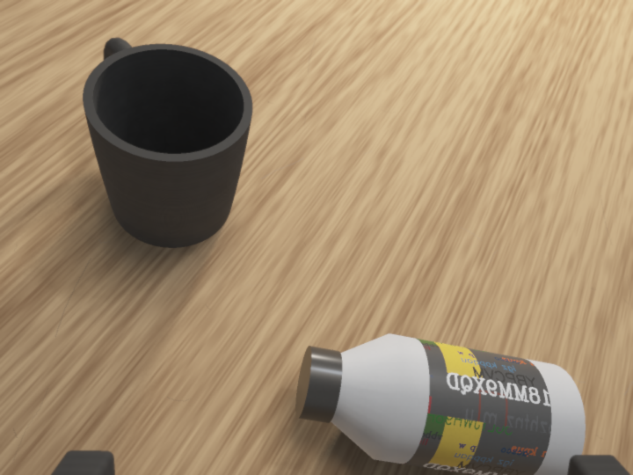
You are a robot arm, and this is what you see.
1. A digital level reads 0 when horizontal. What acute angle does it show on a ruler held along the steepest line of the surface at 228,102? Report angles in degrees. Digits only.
89
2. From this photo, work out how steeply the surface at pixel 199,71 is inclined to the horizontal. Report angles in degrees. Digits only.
89
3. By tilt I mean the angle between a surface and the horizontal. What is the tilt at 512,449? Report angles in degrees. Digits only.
46
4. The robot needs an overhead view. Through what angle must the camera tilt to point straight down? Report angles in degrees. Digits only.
35
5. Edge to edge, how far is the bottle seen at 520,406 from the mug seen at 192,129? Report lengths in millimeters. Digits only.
80
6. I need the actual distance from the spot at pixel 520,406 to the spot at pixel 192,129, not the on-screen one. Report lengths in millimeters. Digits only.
209
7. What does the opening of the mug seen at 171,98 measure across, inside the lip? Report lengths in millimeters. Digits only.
63
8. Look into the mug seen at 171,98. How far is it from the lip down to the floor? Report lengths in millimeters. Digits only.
71
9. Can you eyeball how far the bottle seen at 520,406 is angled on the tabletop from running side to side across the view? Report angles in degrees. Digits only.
6
